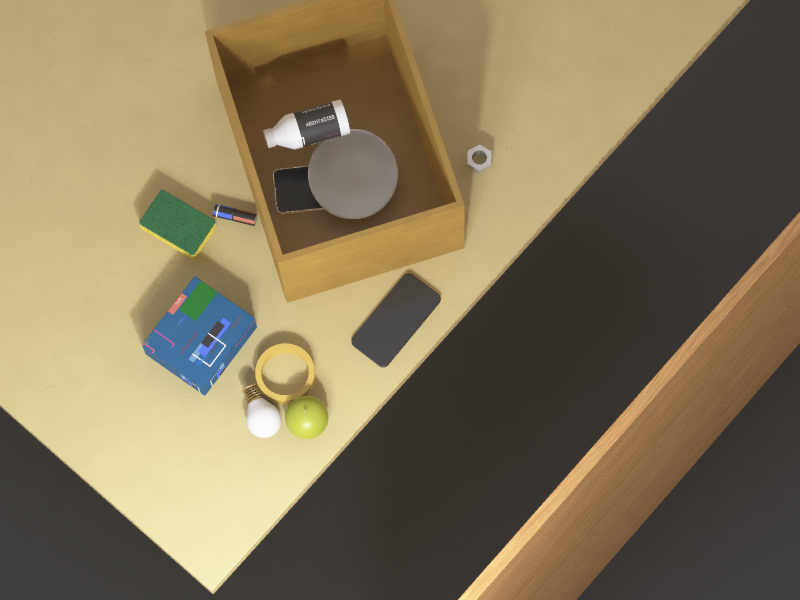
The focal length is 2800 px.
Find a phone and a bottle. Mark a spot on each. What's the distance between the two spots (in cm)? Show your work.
Phone: pixel (396, 320), depth ~ 447.1 cm
Bottle: pixel (309, 126), depth ~ 443.7 cm
Gap across the image ~ 33.8 cm
Depth gap = 447.1 - 443.7 = 3.4 cm
Distance = sqrt(gap across the image**2 + depth gap**2) = sqrt(33.8**2 + 3.4**2) = 34.0 cm
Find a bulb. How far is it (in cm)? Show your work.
Position in the image: (260, 413)
Edges: (246, 400), (274, 432)
Apparent span = sqrt((274 - 246)**2 + (432 - 400)**2) = 43 px
Actual span ~ 7.1 cm
Depth = focal length * actual span / apparent span = 2800 * 7.1 / 43 = 462.3 cm
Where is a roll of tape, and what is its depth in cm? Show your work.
Position in the image: (277, 351)
Edges: (258, 385), (311, 360)
Apparent span = sqrt((311 - 258)**2 + (385 - 360)**2) = 59 px
Actual span ~ 9.4 cm
Depth = focal length * actual span / apparent span = 2800 * 9.4 / 59 = 446.1 cm
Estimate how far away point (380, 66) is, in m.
4.599
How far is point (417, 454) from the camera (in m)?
5.380
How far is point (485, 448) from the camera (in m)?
5.380
